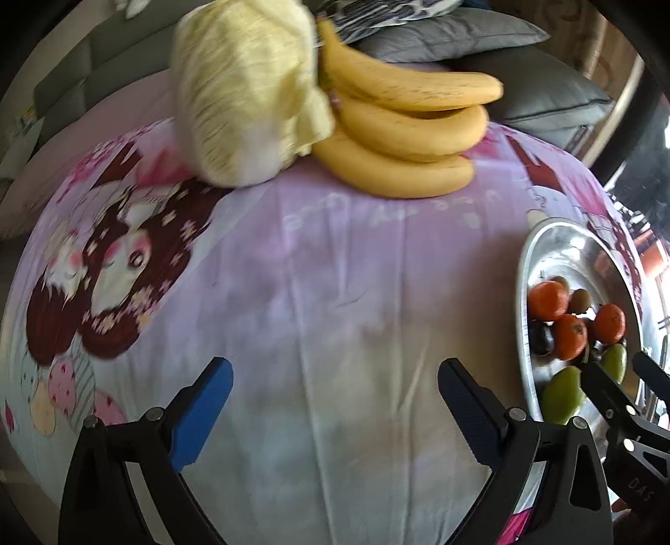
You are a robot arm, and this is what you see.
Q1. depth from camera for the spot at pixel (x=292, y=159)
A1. Depth: 205 millimeters.

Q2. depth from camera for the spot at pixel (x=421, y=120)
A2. Depth: 168 millimeters.

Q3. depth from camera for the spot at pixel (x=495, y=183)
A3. Depth: 225 millimeters.

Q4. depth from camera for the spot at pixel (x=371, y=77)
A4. Depth: 138 millimeters.

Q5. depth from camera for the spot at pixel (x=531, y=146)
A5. Depth: 272 millimeters.

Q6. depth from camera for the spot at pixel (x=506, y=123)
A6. Depth: 301 millimeters.

